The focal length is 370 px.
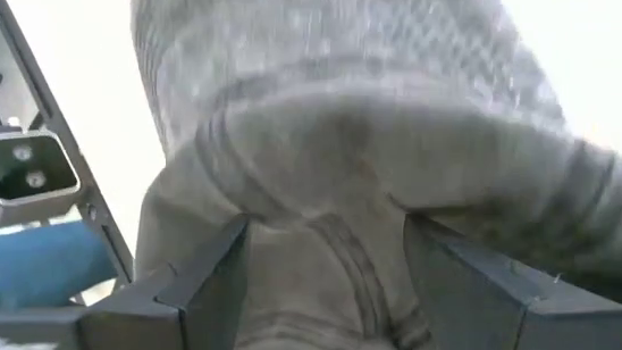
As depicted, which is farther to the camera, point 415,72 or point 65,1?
point 65,1

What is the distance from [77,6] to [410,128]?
224 mm

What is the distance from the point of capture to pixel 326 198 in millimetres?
110

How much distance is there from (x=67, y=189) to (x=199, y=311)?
7.51 inches

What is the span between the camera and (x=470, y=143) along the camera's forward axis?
0.094 m

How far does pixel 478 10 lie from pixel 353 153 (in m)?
0.059

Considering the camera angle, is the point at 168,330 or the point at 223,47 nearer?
the point at 168,330

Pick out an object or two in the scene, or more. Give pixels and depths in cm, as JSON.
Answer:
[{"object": "crown", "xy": [325, 103], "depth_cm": 10.0}]

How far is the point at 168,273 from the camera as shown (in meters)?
0.070

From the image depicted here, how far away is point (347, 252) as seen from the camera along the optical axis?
0.114 m

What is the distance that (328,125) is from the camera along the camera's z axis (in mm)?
100

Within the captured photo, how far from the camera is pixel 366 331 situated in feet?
0.385

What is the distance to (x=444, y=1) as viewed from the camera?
11.4 cm

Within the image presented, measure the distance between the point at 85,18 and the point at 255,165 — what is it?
18.6 centimetres

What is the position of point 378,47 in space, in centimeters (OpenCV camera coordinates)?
(2.0, -3.9, 11.3)

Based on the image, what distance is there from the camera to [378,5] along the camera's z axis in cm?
11.6

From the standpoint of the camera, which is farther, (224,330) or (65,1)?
(65,1)

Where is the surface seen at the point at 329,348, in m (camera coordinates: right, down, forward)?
(0.006, 0.056, 0.120)
